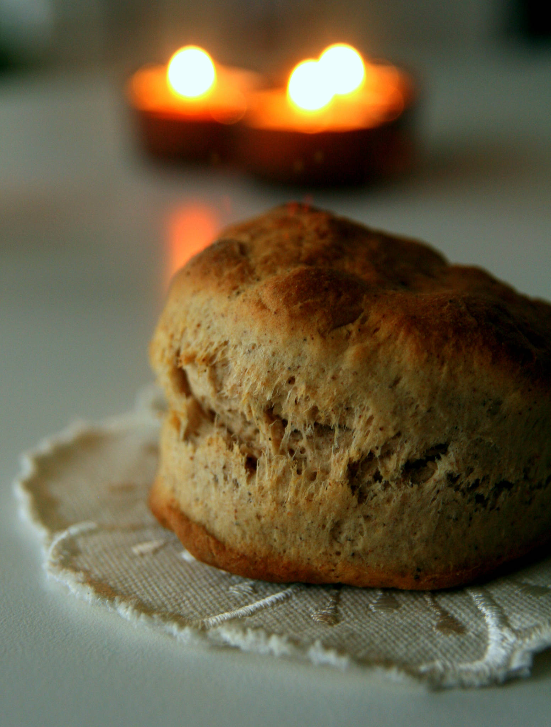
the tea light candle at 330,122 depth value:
28.1 centimetres
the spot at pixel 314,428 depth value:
16.5 centimetres
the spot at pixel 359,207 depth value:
28.9 centimetres
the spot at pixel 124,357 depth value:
22.1 centimetres
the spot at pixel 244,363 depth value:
16.5 centimetres
